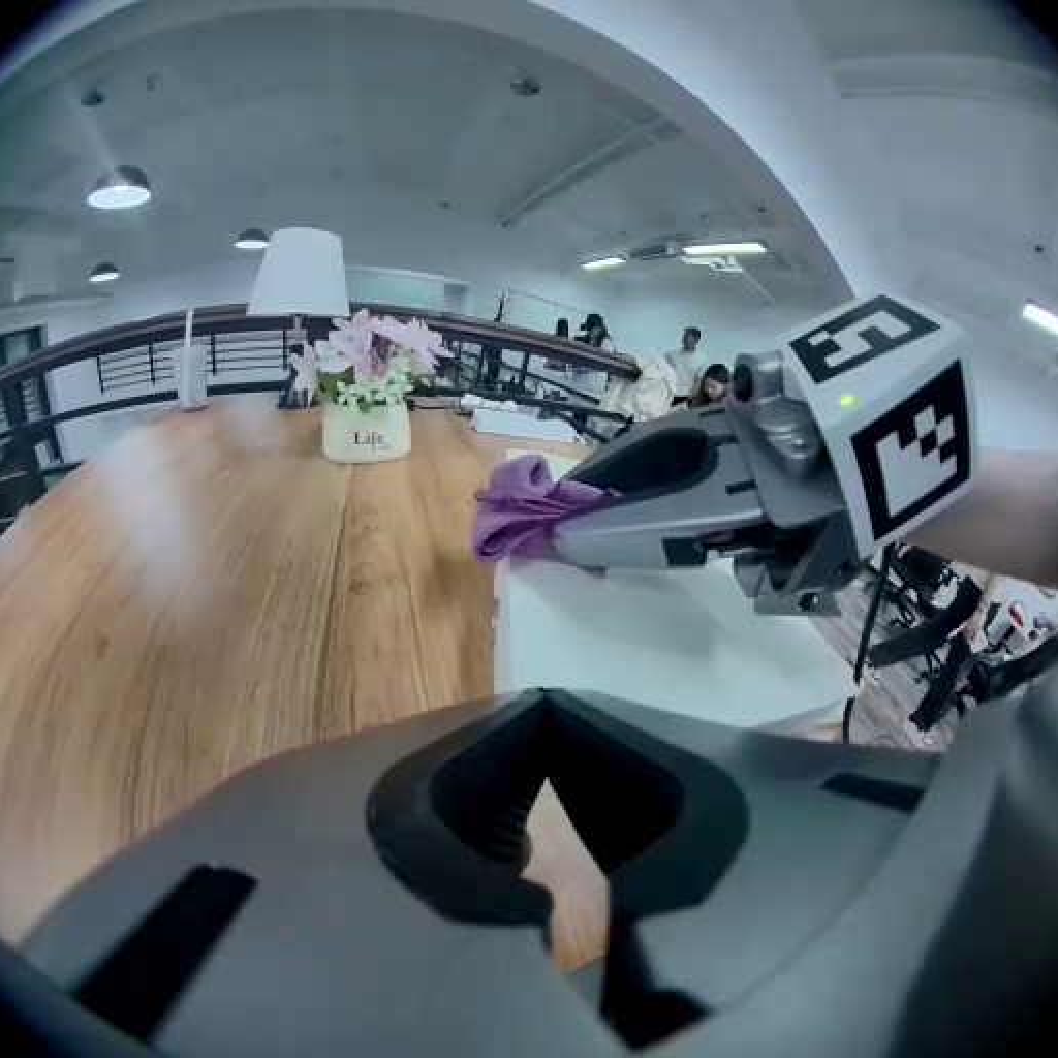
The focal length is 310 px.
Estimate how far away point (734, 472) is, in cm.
12.4
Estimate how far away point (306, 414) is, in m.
0.523
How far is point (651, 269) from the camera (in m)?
4.138
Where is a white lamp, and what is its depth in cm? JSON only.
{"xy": [302, 282], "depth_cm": 41.6}
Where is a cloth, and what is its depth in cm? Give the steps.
Location: (519, 507)
Opposite edges: (476, 507), (604, 507)
Apparent size = 604 - 476 = 128 px
Physical size ~ 7.1 cm
Distance = focal length * physical size / apparent size = 310 * 7.1 / 128 = 17.2 cm
